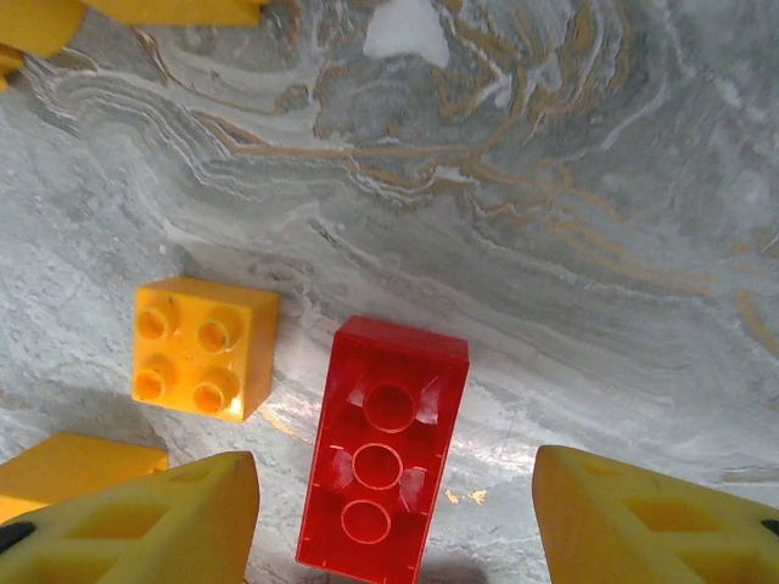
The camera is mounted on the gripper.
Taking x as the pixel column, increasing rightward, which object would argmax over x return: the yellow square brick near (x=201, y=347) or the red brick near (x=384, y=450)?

the red brick

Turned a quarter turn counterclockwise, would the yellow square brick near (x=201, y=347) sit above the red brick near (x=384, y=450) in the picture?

no

